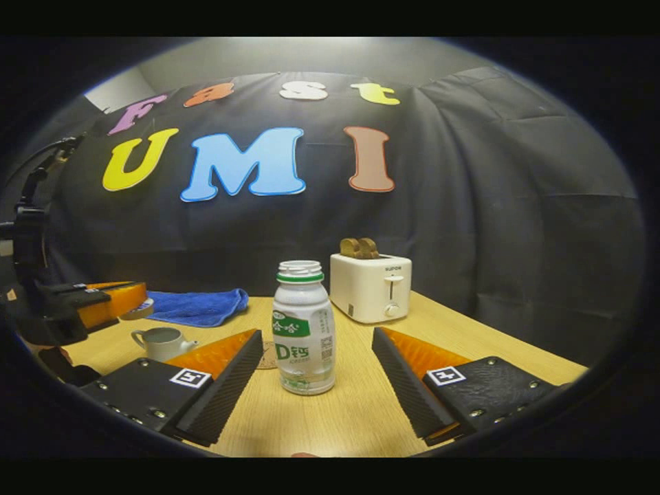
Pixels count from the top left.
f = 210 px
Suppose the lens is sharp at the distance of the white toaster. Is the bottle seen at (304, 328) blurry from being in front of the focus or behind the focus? in front of the focus
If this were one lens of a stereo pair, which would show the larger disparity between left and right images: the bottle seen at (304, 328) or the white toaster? the bottle
